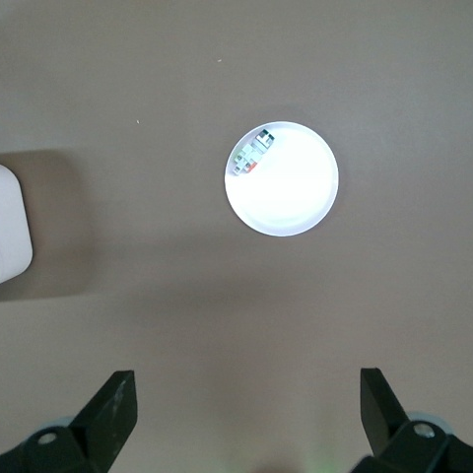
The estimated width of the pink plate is 0.19 m.
